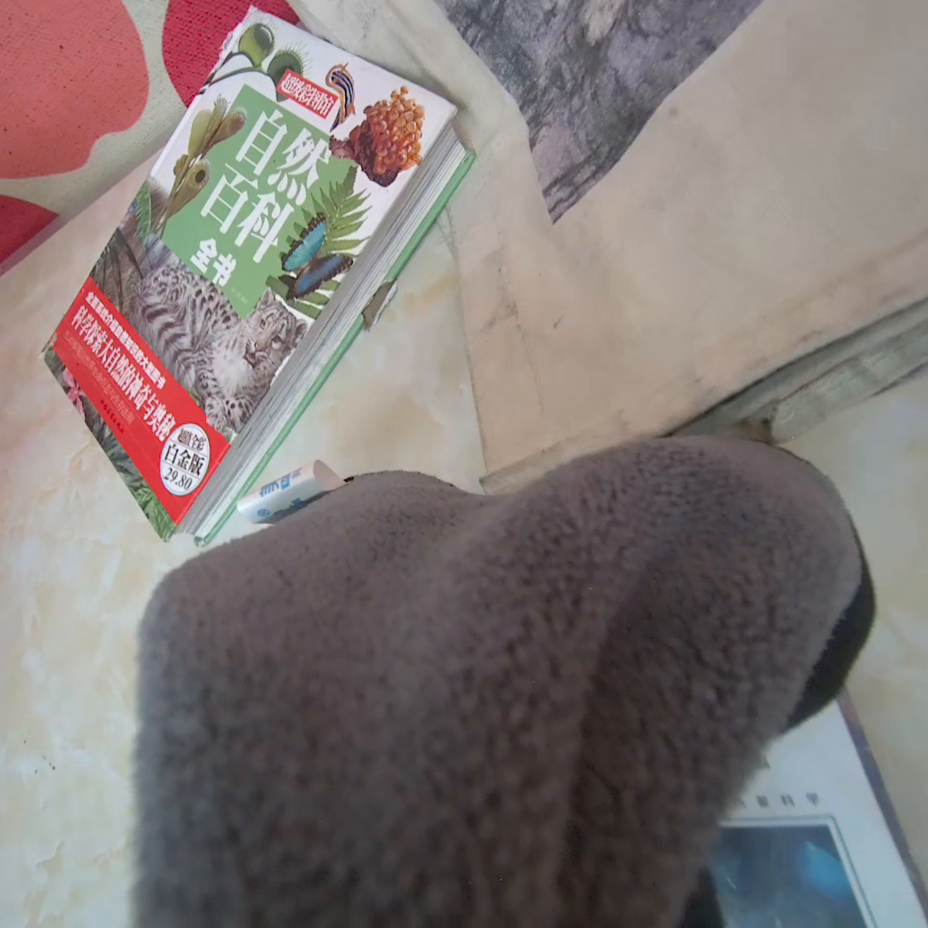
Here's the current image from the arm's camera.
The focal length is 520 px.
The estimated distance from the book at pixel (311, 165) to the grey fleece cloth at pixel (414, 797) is 11 in.
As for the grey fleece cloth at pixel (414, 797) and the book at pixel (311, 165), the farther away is the book.
